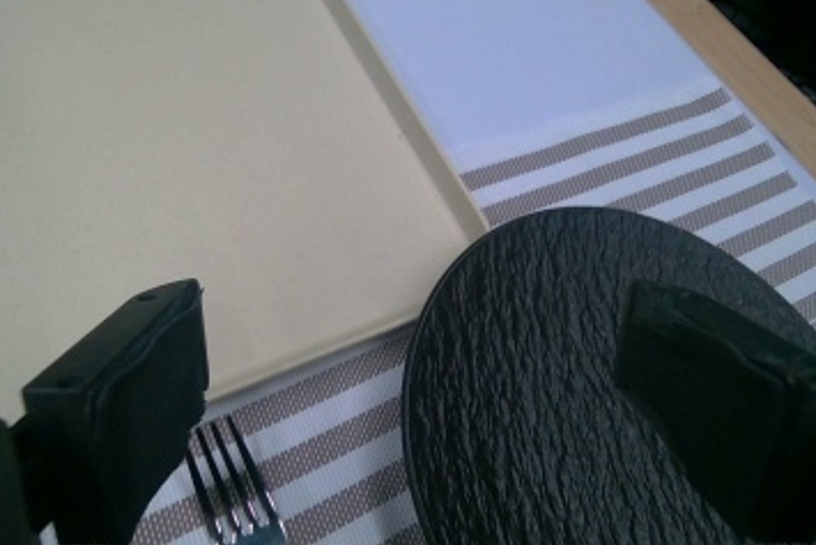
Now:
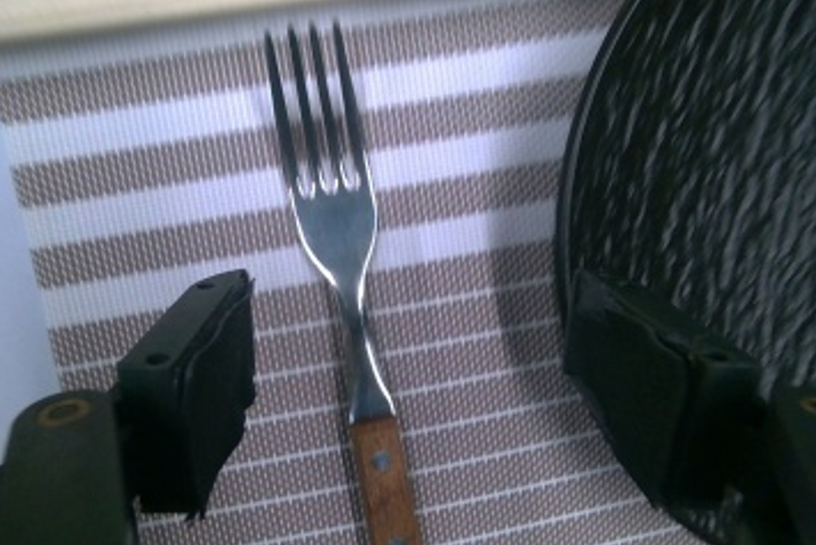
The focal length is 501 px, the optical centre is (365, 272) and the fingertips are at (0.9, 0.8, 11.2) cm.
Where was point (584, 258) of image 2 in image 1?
[446, 529]
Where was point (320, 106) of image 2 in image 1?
[226, 468]
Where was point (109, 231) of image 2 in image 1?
out of view
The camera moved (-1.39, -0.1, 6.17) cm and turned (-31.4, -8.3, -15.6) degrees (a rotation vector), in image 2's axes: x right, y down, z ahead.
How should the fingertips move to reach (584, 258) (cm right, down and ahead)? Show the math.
Same point in image 1: (446, 529)
Lens distortion: small
Corrected for the turn = (446, 529) rotated by (31.4, 8.3, 15.6) degrees = (479, 260)
Shift in x = 479 - 584 = -105 px
Pixels from centre = 479 - 365 = 114 px
Depth = (focal length · move right - pixels from centre · move ahead) / shift = (501 · (-1.39) - 114 · 6.17) / (-105) = (-696.39 - 703.38) / (-105) = -1399.77 / (-105) = 13.3 cm
Right of the camera = (x - centre x) · depth / focal length = (584 - 365) · 13.3 / 501 = 5.8 cm
Down from the camera = (y - centre y) · depth / focal length = (258 - 272) · 13.3 / 501 = -0.4 cm
Offset = (right, down, depth) - fingertips = (5.8, -0.4, 13.3) - (0.9, 0.8, 11.2) = (4.9, -1.2, 2.1) cm
Is that point where the fingertips would close? no
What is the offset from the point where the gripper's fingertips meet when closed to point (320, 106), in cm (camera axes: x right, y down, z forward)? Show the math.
Same point in image 1: (226, 468)
Lens distortion: small
Corrected for the turn = (226, 468) rotated by (31.4, 8.3, 15.6) degrees = (299, 153)
Shift in y = 153 - 106 = 47 px
Pixels from centre = 153 - 272 = -119 px
Depth = (focal length · move down - pixels from centre · move ahead) / shift = (501 · (-0.1) - (-119) · 6.17) / 47 = (-50.1 - (-734.23)) / 47 = 684.13 / 47 = 14.6 cm
Right of the camera = (x - centre x) · depth / focal length = (320 - 365) · 14.6 / 501 = -1.3 cm
Down from the camera = (y - centre y) · depth / focal length = (106 - 272) · 14.6 / 501 = -4.8 cm
Offset = (right, down, depth) - fingertips = (-1.3, -4.8, 14.6) - (0.9, 0.8, 11.2) = (-2.2, -5.6, 3.4) cm
Is that point where the fingertips would close? no
